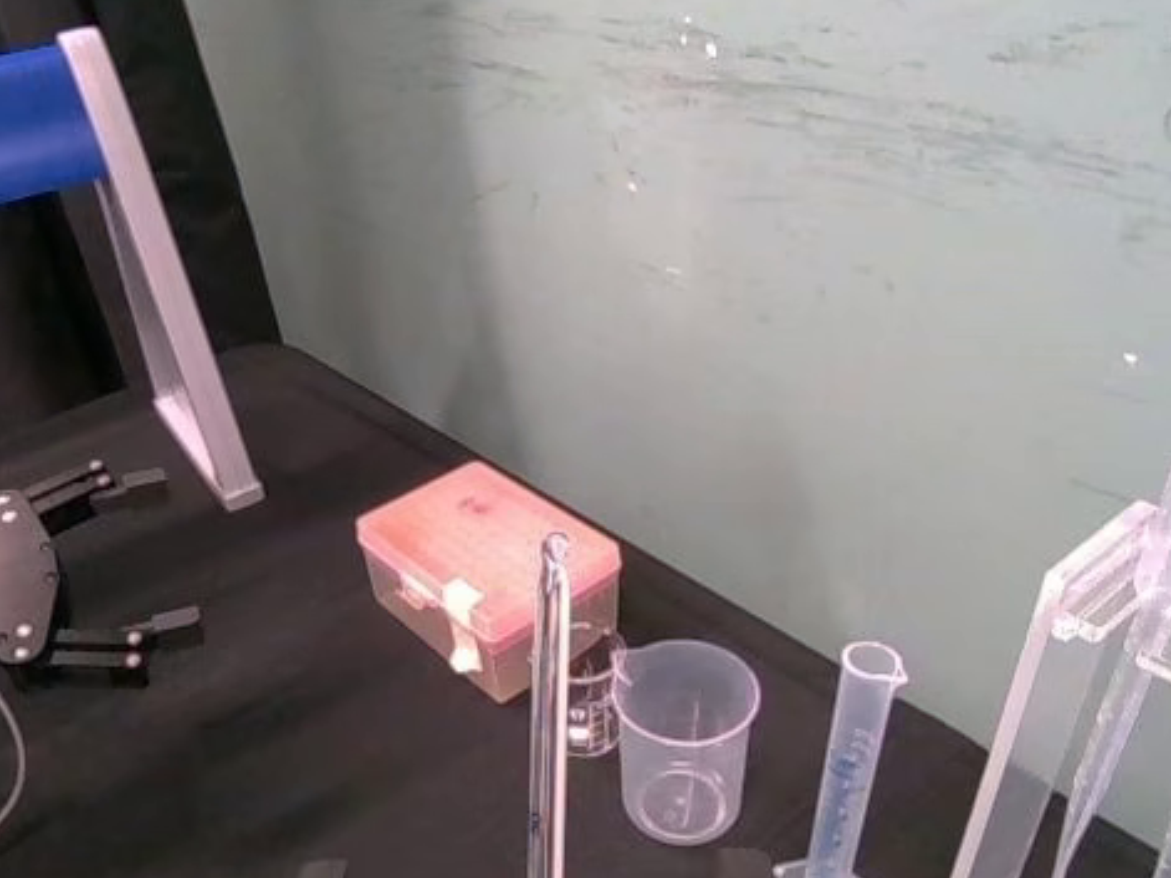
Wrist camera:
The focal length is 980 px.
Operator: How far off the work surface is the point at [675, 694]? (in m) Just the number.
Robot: 0.043
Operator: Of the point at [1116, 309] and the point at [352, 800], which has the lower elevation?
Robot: point at [352, 800]
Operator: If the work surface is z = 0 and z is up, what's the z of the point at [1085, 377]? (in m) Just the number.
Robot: 0.040
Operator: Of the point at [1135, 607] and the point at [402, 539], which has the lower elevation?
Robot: point at [402, 539]
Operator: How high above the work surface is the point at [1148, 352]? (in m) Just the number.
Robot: 0.066
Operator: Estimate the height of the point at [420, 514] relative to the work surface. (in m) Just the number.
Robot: 0.053
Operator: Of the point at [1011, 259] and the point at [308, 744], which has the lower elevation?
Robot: point at [308, 744]
